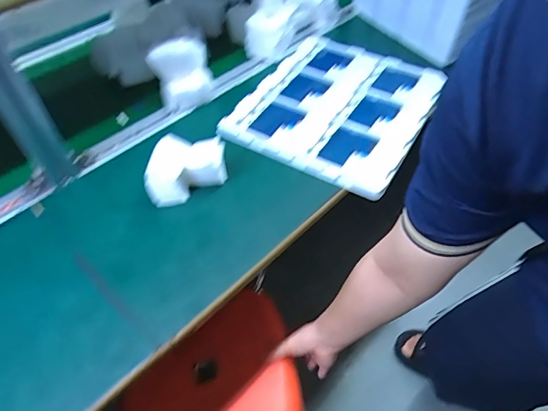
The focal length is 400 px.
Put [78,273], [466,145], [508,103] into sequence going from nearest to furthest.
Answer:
[508,103]
[466,145]
[78,273]

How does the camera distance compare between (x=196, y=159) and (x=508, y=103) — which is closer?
(x=508, y=103)

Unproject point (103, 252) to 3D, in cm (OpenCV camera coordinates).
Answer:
(-22.3, 6.2, 51.9)

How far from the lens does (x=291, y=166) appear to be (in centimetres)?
59.2

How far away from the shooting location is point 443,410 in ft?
3.301

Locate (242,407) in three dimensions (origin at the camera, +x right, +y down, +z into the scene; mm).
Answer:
(-51, 322, 629)

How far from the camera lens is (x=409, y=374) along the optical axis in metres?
1.054

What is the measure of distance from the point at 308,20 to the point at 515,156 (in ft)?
2.140

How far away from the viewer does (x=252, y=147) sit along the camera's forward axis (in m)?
0.611

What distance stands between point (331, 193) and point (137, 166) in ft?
0.975

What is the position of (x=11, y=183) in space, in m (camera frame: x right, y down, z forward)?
(-0.384, -0.033, 0.579)

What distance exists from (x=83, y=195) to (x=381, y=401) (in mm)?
886

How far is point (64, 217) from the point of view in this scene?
0.545 meters

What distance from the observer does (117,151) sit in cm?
62.2

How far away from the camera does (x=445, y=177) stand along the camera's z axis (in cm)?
30.7

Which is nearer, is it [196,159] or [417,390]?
[196,159]

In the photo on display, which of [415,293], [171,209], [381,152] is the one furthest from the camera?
[381,152]

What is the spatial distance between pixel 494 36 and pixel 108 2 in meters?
0.500

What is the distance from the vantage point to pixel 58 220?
540mm

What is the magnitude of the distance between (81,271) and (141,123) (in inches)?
10.32

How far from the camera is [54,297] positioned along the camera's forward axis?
0.482m

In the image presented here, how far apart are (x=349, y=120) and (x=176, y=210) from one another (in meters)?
0.311

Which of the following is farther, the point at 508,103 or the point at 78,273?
the point at 78,273
